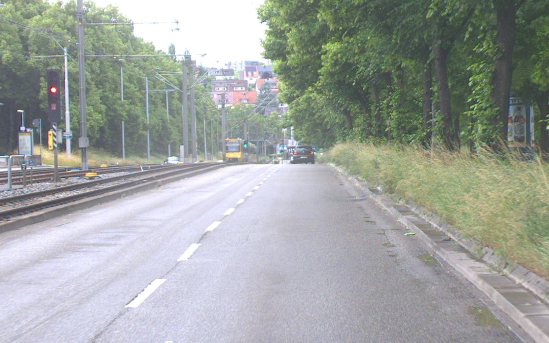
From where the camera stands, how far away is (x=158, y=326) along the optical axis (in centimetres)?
1311

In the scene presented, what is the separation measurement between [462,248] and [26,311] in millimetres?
8062

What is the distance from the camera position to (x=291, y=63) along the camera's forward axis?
7938 cm

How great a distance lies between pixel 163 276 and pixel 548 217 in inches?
188

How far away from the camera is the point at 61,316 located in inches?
552

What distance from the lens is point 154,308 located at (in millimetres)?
14628

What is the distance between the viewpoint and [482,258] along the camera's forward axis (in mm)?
19117

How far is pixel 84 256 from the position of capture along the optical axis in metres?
21.6

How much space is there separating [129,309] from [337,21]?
29196mm

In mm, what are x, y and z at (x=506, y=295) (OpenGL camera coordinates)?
(2015, -1076, -14436)

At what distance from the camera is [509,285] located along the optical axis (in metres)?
15.3

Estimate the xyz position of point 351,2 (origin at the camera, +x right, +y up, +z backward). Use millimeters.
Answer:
(1922, 4224, -41853)

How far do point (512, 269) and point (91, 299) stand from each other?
13.9 feet

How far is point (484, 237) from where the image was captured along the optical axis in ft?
66.0

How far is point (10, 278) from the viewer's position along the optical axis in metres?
18.2

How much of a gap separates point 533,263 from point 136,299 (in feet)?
12.3

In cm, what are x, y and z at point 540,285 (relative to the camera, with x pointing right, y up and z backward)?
(234, -100, -1464)
